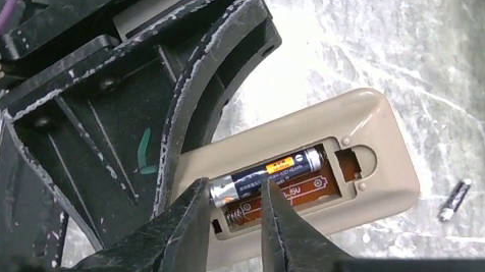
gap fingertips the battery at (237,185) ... 0.3 cm
